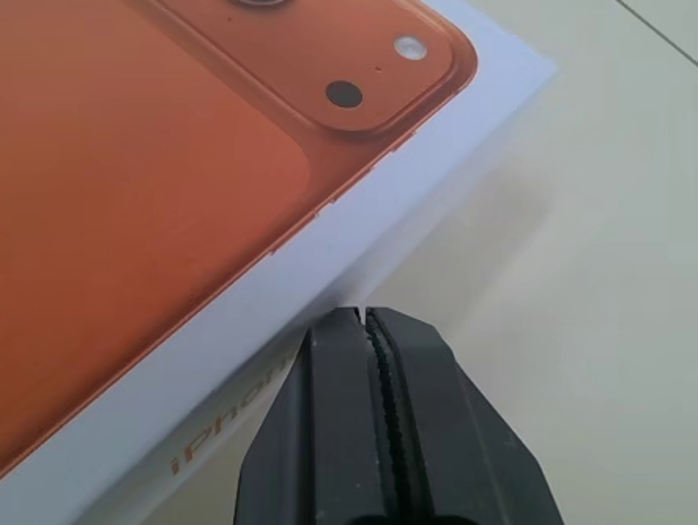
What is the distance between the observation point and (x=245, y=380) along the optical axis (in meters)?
0.088

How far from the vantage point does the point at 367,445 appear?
64mm

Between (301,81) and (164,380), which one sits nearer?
(164,380)

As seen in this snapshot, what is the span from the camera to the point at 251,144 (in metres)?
0.101

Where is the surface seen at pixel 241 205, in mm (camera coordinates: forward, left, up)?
(94, 16, 9)

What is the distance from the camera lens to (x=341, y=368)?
0.080 m

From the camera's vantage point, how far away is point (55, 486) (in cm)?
7.0

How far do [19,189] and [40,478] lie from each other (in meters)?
0.042

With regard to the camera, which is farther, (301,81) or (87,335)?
(301,81)

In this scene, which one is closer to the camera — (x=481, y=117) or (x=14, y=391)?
(x=14, y=391)

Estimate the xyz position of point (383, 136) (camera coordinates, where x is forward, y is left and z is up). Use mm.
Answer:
(107, -6, 21)

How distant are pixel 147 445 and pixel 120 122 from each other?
0.052 m

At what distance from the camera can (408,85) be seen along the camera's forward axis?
0.373ft

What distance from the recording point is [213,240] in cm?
9.0

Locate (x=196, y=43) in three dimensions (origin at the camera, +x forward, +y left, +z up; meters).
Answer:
(0.110, 0.027, 0.039)

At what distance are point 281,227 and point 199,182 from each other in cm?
1.5

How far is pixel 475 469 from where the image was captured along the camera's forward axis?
62 millimetres

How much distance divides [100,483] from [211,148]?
0.053 meters

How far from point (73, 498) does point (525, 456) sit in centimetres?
5.1

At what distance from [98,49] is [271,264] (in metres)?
0.051

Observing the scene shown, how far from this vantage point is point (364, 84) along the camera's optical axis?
0.112m
